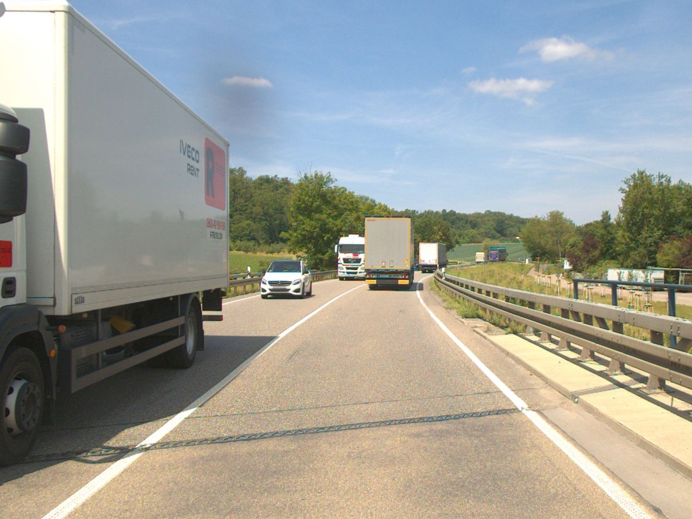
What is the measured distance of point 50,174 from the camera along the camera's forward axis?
22.4 feet

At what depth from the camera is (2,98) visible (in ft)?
19.5

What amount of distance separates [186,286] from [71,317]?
12.2 ft

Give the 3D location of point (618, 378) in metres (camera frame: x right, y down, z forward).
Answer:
(3.36, 1.40, 9.01)

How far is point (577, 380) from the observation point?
9144 millimetres

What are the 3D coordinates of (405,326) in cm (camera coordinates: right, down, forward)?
(149, 158, 1836)

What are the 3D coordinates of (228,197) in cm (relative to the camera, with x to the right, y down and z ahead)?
(-209, -105, 1336)

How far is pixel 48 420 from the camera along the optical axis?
20.7ft

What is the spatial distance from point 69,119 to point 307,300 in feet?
76.4

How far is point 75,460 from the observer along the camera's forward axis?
5.91m

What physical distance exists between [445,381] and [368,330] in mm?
7279

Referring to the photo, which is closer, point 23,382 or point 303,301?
point 23,382

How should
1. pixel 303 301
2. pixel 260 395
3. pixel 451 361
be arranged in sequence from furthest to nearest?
pixel 303 301 → pixel 451 361 → pixel 260 395

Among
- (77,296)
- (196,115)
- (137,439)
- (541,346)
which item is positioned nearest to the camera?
(137,439)

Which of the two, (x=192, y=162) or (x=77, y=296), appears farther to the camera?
(x=192, y=162)

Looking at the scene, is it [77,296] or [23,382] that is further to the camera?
[77,296]

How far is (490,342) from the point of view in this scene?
1464 centimetres

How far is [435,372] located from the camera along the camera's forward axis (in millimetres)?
10727

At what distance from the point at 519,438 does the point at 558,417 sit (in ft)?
3.80

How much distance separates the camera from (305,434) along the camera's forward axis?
6.89m

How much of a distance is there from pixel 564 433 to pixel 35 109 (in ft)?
19.0

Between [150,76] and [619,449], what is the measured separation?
6.25 m

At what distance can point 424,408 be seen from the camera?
315 inches
